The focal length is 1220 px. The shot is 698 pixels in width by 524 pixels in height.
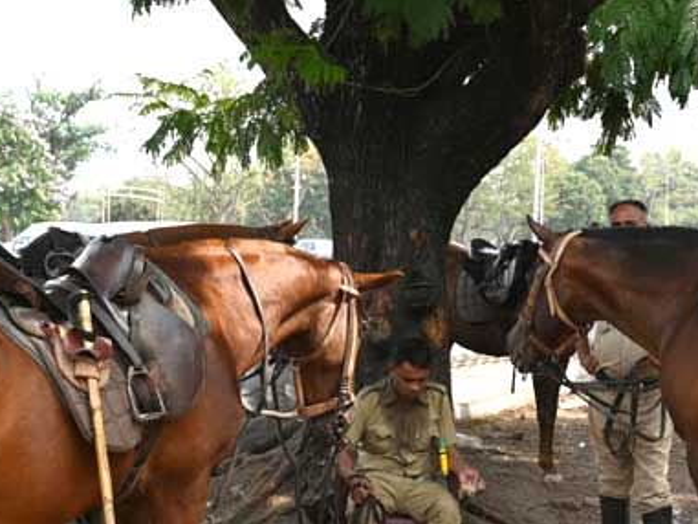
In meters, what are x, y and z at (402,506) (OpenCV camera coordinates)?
(0.27, 1.25, 6.21)

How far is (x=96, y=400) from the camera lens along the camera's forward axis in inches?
165

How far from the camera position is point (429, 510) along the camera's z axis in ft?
20.3

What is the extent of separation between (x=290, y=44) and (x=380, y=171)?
1540 mm

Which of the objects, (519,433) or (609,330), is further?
(519,433)

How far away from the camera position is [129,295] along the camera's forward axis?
452cm

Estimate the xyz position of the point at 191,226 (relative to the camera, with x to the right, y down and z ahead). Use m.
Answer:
(-0.80, -0.18, 6.30)

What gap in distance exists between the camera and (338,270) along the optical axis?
214 inches

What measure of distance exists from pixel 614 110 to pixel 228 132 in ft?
8.15

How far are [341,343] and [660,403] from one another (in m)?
2.04

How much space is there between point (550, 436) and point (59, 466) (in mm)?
6558

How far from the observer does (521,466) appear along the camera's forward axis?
1019 cm

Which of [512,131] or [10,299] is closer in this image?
[10,299]

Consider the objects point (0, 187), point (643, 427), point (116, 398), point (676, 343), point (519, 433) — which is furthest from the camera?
point (0, 187)

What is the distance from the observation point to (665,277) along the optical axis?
18.3 feet

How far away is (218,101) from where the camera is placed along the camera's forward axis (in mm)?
7958

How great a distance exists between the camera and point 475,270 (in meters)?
10.2

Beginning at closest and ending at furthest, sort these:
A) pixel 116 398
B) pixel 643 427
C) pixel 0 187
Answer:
pixel 116 398 → pixel 643 427 → pixel 0 187

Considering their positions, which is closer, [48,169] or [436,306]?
[436,306]

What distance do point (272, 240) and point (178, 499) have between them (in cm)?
140

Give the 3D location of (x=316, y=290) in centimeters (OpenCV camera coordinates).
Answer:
(-14, 13, 536)

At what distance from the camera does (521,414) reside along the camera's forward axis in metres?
13.2

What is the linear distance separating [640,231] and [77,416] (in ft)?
9.39
